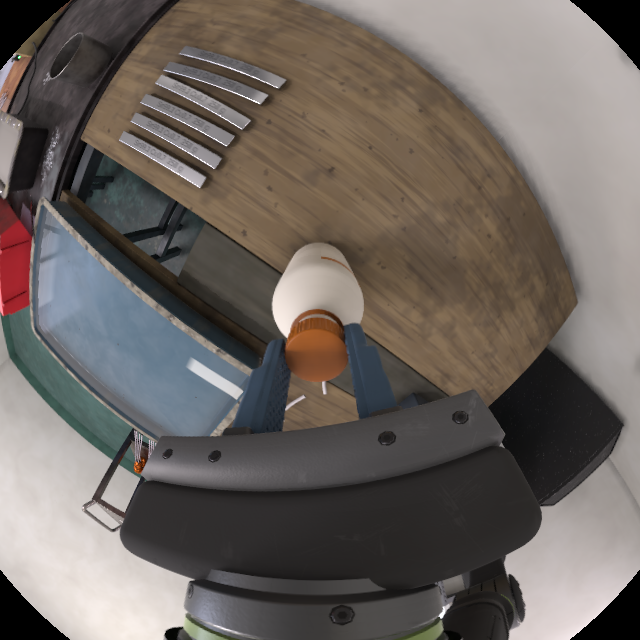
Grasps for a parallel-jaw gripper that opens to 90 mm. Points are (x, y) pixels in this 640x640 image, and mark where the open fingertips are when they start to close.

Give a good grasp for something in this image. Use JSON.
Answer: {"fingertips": [[220, 72], [236, 57]]}

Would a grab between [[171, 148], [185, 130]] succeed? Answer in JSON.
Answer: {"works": true}

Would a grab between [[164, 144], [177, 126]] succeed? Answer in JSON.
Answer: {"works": true}

